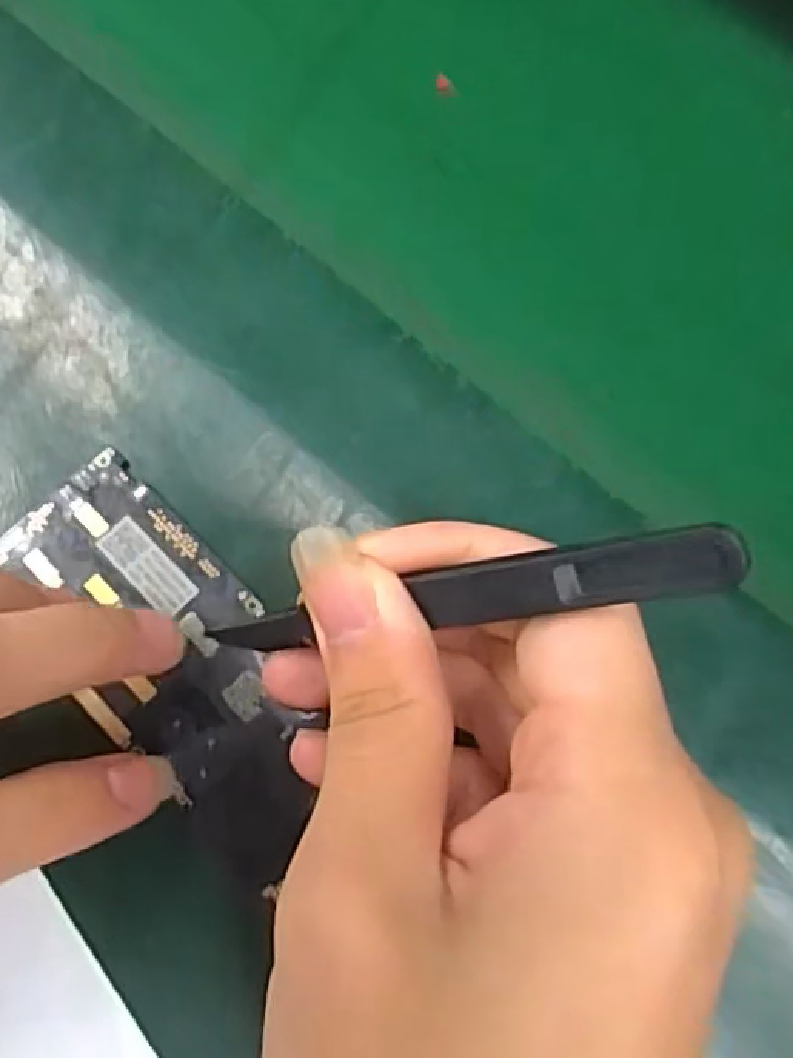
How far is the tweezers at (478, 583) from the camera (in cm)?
16.1
